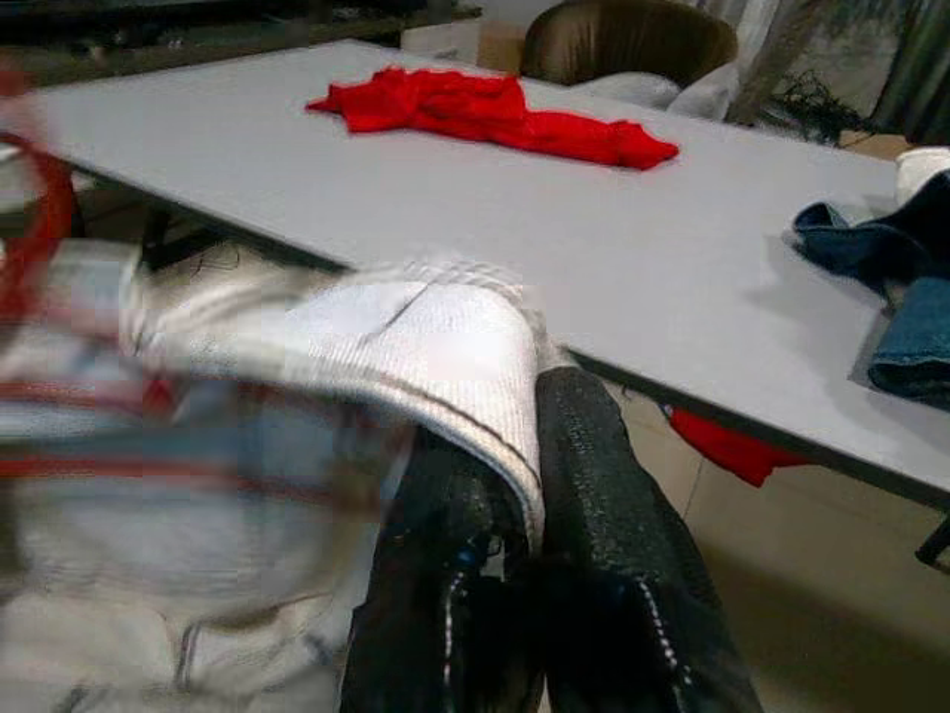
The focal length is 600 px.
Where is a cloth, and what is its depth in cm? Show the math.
Pixel: (456, 104)
Endpoints: (329, 91), (645, 132)
Size in the image = sqrt((645 - 329)^2 + (132 - 91)^2) = 319 px
Actual size ≈ 38.0 cm
Depth = focal length * actual size / size in the image = 600 * 38.0 / 319 = 71.5 cm
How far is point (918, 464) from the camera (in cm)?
31.3
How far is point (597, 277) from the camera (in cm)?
44.0
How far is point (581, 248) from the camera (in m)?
0.476
